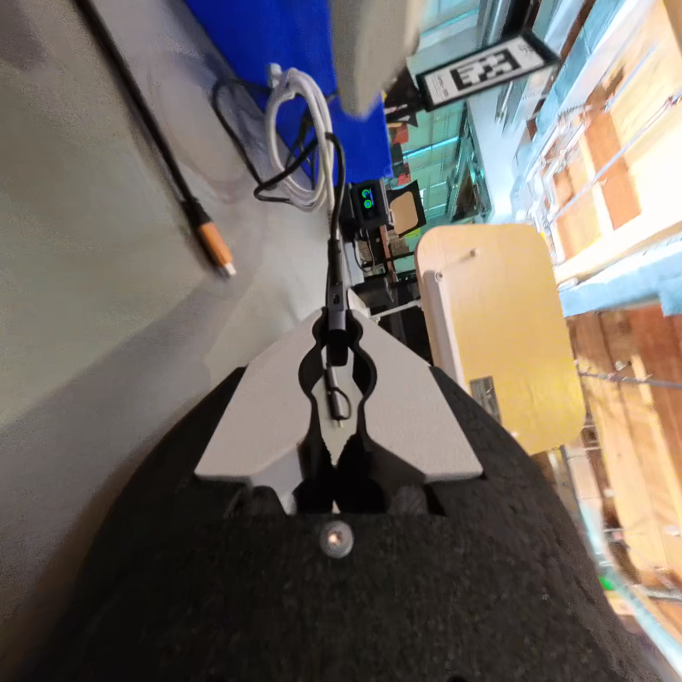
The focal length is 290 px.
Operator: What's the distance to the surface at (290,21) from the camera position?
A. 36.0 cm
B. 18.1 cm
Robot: B
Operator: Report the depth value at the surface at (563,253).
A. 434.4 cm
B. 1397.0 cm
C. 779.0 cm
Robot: A
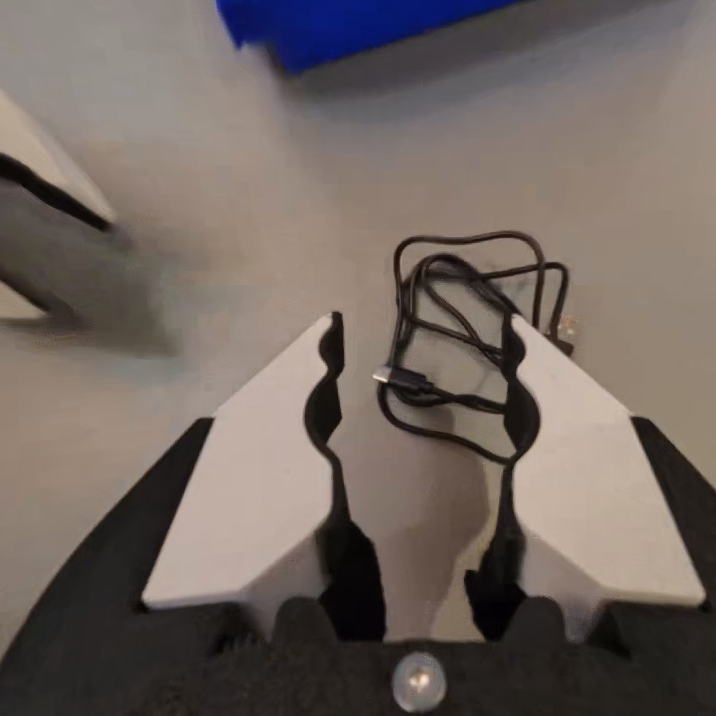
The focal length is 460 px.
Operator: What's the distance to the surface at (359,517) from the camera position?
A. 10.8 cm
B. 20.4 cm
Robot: B
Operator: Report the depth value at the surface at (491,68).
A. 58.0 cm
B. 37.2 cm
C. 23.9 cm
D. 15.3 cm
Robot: C
